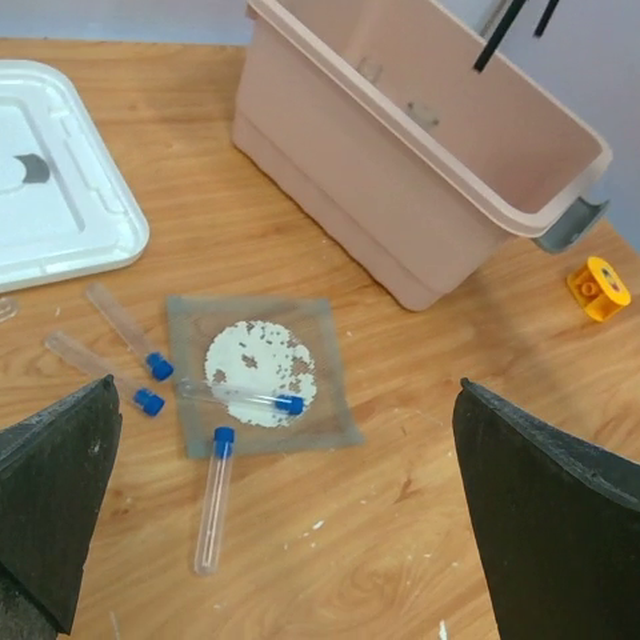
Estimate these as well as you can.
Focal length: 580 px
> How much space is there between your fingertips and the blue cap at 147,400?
9.0 in, roughly.
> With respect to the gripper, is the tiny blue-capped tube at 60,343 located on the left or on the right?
Left, that's it.
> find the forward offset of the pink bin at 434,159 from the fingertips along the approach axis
Approx. 10.0 in.
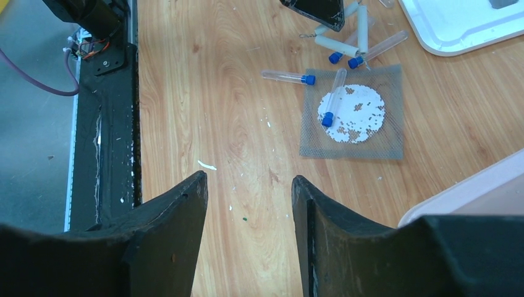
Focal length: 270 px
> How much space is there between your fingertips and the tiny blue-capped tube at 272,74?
10.7 in, roughly.
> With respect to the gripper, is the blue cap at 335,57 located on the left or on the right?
Right, that's it.
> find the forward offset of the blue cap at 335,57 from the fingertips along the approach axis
Approx. 9.7 in.
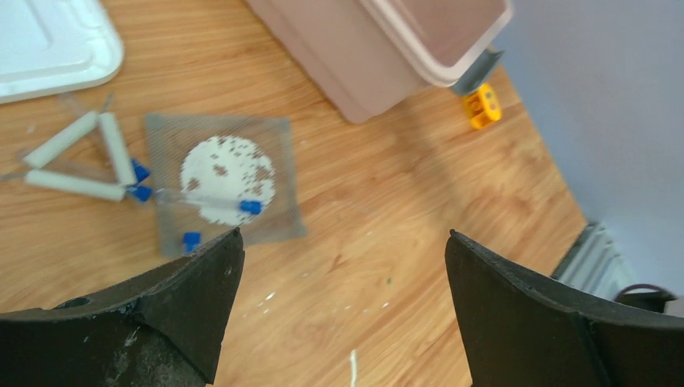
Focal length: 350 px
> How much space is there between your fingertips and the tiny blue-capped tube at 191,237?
6.6 in, roughly.
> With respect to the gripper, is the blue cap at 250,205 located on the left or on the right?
Left, that's it.
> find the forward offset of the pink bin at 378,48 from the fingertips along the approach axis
Approx. 8.2 in.
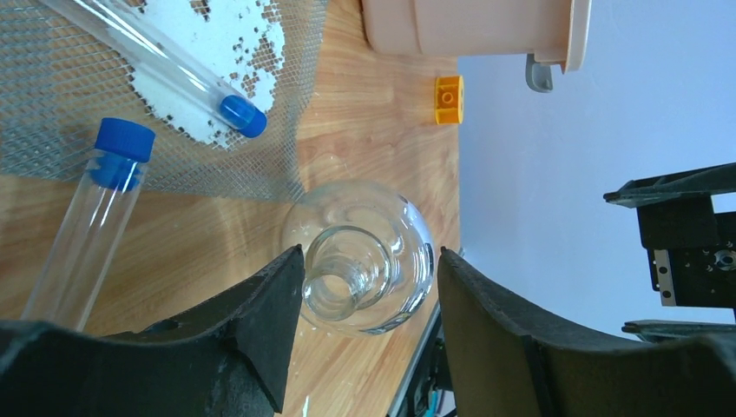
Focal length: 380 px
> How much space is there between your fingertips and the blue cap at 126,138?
3.5 in, roughly.
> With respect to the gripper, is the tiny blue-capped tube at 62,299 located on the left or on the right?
Left, that's it.
